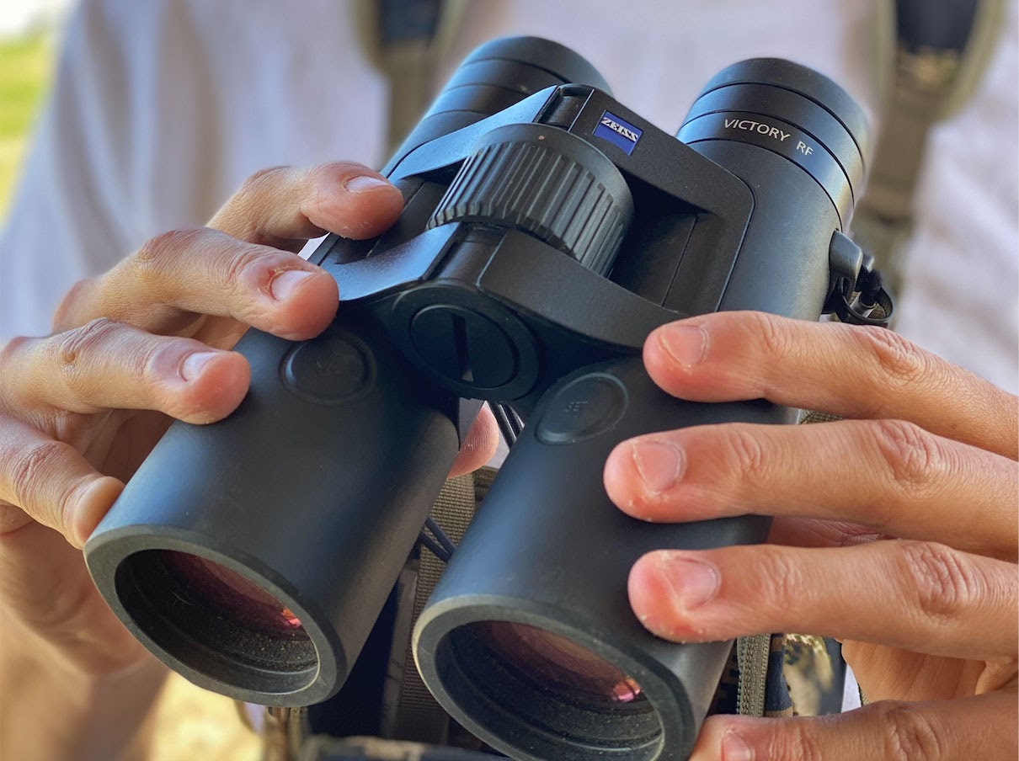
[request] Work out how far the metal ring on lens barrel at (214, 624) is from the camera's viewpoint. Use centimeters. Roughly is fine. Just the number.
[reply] 35
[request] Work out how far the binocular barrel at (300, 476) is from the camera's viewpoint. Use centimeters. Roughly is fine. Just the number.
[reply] 32
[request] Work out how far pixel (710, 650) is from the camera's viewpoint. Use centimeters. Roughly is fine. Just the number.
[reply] 30
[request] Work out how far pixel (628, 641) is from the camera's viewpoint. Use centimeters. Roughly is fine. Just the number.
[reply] 29
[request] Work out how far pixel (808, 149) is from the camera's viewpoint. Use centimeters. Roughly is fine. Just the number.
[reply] 36
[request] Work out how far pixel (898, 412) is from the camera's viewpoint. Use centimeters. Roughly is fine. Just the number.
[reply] 33
